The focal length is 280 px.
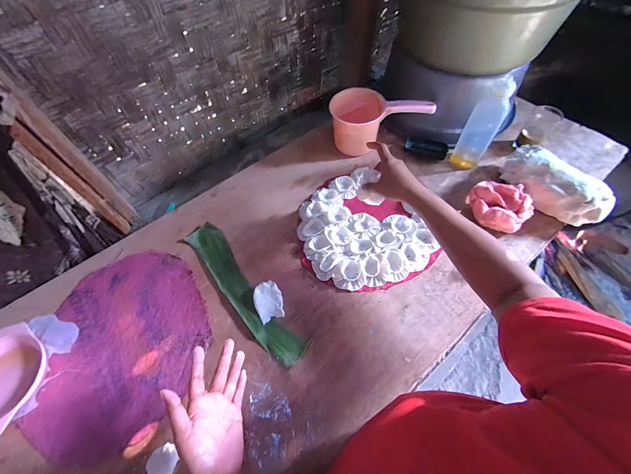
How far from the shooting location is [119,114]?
2.142 feet

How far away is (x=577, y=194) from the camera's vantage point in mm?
564

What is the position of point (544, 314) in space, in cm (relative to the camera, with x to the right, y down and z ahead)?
(23.6, 8.0, 28.7)

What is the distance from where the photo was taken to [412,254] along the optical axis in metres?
0.609

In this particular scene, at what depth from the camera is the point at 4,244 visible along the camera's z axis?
21.07 inches

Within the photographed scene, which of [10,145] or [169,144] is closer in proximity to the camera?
[10,145]

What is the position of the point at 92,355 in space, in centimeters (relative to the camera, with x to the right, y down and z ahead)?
(-41.7, 22.2, 52.4)

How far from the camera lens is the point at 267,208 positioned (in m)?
0.689

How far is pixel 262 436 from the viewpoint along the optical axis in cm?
45.1

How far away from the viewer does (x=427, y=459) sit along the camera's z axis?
0.259 meters

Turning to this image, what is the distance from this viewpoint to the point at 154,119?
0.708m

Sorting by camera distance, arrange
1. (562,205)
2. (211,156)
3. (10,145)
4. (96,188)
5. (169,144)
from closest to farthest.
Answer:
(10,145)
(562,205)
(96,188)
(169,144)
(211,156)

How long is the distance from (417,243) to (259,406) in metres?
0.441

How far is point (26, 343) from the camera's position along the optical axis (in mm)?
521

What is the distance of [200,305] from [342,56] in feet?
2.935

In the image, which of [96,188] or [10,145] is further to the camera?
[96,188]

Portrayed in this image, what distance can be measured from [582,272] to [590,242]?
0.619ft

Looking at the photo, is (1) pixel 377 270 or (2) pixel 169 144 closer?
(1) pixel 377 270

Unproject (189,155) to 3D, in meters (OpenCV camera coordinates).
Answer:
(-0.373, -0.243, 0.830)

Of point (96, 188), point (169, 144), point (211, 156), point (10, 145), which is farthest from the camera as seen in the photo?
point (211, 156)

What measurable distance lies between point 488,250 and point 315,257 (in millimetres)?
321

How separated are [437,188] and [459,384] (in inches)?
42.61

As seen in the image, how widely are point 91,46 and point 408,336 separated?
0.826m
